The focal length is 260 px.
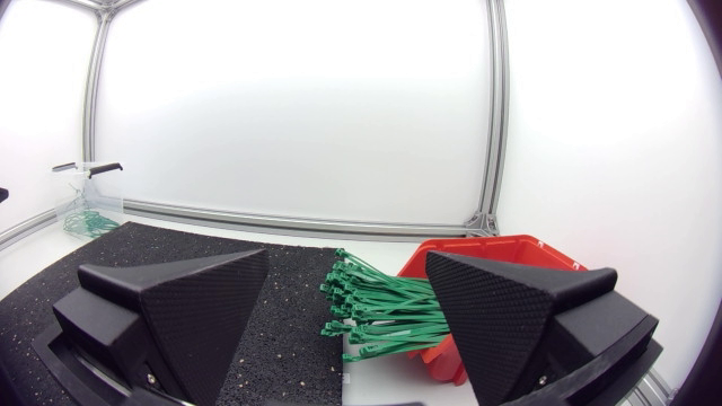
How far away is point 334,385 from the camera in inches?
7.99

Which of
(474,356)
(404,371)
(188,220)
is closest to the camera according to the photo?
(474,356)

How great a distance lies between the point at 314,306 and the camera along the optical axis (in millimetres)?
333

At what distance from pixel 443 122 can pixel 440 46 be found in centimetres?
20.1

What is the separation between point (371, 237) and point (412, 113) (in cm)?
31.6

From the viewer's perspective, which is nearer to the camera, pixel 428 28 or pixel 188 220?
pixel 428 28

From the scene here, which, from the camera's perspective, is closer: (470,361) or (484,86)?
(470,361)

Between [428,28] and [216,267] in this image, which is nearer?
[216,267]

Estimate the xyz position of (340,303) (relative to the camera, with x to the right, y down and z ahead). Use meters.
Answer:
(-0.011, 0.119, 0.251)

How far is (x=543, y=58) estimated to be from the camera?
0.375 m

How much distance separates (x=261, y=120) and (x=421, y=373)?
1.994 ft

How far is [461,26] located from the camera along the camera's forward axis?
536mm

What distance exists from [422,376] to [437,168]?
49.4cm

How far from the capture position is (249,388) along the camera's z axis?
182mm

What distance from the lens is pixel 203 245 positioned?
467 mm

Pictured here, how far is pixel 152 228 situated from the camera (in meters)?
0.499

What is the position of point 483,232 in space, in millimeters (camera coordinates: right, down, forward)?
(335, 108, 581)

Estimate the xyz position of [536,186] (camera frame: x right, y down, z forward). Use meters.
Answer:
(0.392, -0.007, 0.439)

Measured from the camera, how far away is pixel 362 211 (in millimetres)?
642

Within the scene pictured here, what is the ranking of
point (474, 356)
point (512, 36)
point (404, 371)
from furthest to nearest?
point (512, 36)
point (404, 371)
point (474, 356)

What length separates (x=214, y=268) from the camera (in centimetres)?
6.3

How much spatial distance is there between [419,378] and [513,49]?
70.2 centimetres

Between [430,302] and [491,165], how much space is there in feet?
1.522
